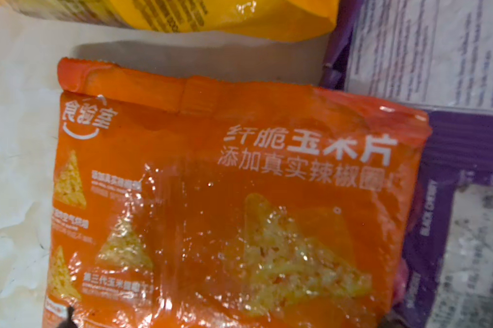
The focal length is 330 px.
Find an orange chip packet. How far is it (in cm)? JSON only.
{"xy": [232, 195], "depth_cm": 9.7}
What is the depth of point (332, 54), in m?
0.102
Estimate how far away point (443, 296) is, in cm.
9.4
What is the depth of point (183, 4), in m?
0.102
